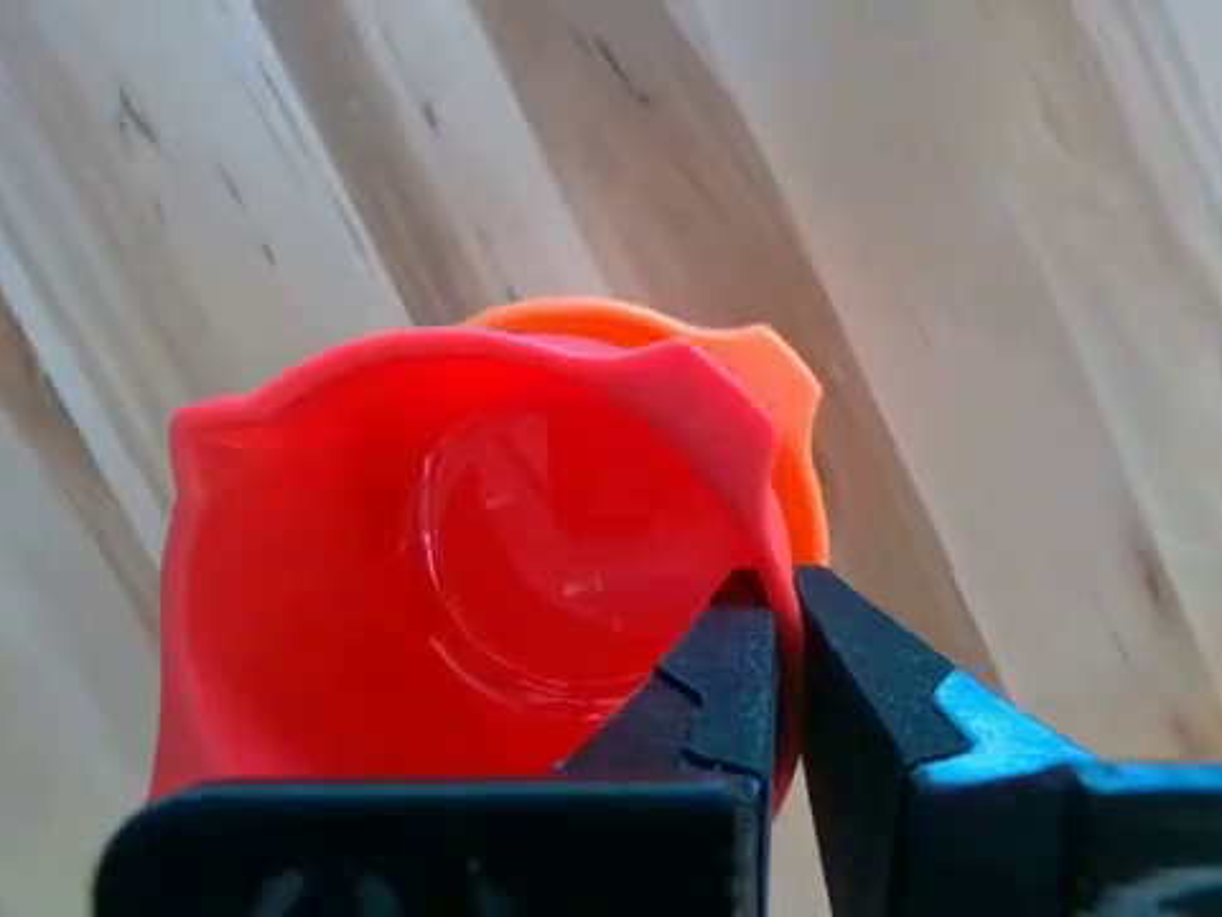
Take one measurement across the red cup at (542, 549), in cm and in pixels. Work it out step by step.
Physical span ~ 7.7 cm
Edges: (166, 567), (784, 538)
Span in pixels = sqrt((784 - 166)**2 + (567 - 538)**2) = 619 px
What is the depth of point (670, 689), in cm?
7.1
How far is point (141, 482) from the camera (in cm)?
20.0
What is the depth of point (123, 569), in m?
0.203
